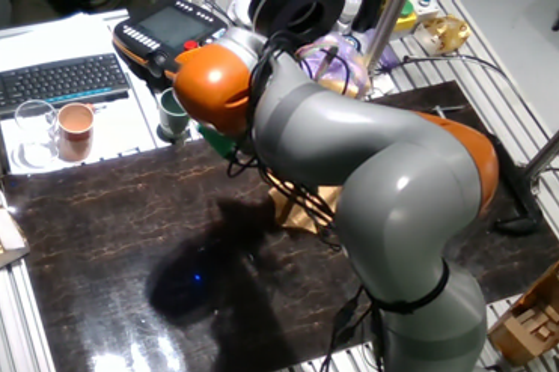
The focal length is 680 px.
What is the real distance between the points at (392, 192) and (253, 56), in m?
0.391
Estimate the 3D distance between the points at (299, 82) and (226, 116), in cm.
14.3
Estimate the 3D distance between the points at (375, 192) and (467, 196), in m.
0.109
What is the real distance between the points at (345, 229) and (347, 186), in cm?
5.6
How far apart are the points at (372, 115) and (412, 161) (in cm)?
12.1
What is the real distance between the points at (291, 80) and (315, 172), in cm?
14.1
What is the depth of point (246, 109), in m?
1.065
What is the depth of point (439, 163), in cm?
78.3
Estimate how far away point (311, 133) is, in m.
0.894
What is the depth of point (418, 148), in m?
0.801
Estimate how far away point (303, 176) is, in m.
0.927
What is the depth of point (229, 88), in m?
1.023
